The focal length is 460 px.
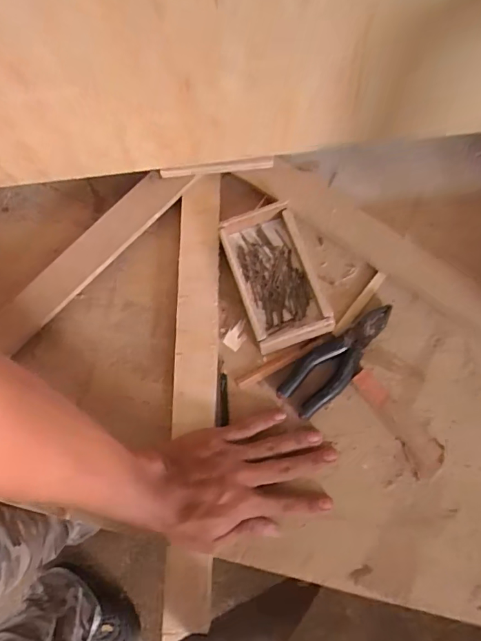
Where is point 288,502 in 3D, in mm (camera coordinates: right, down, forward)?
(45, 171, 436)

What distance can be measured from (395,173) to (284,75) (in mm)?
177

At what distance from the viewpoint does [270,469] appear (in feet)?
1.436

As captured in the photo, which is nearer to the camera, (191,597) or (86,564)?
(191,597)

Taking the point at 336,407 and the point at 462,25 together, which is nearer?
the point at 462,25

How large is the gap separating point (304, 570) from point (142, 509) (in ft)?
0.554

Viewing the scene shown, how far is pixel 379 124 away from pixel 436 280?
0.552 feet

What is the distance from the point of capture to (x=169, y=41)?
34.9cm

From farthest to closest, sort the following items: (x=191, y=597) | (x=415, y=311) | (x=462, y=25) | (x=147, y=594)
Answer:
1. (x=147, y=594)
2. (x=415, y=311)
3. (x=191, y=597)
4. (x=462, y=25)

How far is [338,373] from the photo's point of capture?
1.546ft

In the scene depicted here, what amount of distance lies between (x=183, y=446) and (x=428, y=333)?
0.889ft

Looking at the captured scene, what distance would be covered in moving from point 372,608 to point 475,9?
0.995m

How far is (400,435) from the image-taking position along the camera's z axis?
1.503 feet

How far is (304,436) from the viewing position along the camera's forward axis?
1.510 ft

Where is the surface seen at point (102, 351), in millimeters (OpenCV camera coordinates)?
(-147, 33, 494)

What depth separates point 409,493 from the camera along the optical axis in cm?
44.5

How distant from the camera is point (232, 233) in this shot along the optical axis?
1.667 ft

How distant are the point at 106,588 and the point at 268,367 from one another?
921 millimetres

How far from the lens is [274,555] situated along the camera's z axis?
441mm

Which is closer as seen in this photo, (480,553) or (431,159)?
(480,553)

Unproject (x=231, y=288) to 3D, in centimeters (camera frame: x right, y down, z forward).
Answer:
(-1.0, -3.6, 51.7)

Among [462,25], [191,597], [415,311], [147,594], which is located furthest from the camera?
[147,594]

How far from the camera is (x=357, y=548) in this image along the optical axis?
43.6 centimetres
